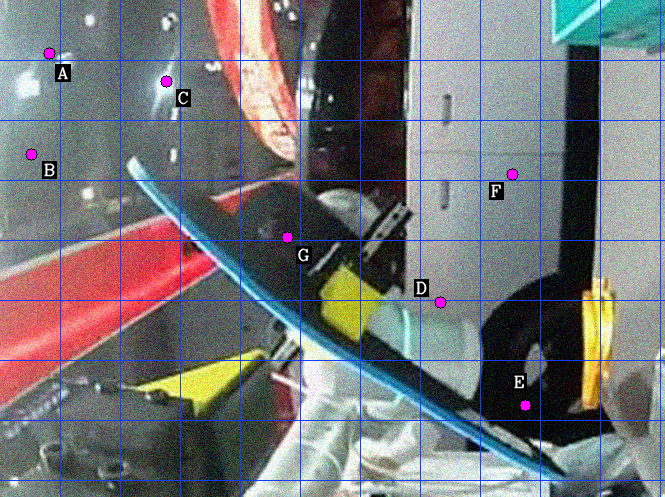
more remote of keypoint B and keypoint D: keypoint B
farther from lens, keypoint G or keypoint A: keypoint A
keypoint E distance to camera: 2.82 m
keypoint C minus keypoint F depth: 3.89 m
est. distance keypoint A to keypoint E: 5.51 m
